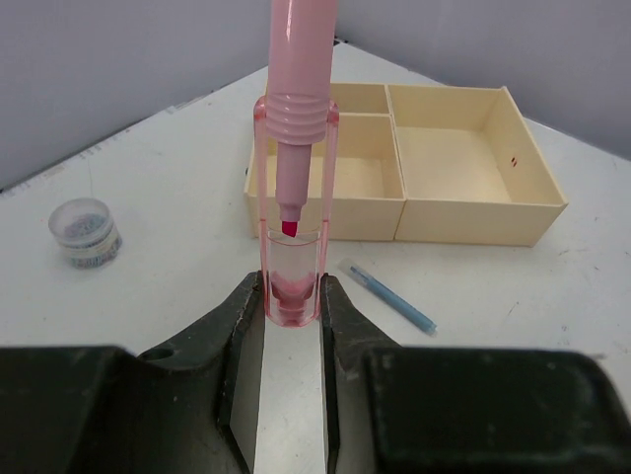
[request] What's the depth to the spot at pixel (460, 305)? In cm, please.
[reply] approx. 40.4 cm
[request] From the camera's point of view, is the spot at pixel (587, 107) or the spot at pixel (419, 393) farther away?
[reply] the spot at pixel (587, 107)
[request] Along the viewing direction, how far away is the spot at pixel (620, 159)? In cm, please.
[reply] approx. 56.0 cm
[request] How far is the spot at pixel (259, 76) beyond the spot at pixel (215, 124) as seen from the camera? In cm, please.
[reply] approx. 9.0 cm
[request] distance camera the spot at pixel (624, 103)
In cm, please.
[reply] approx. 56.8 cm
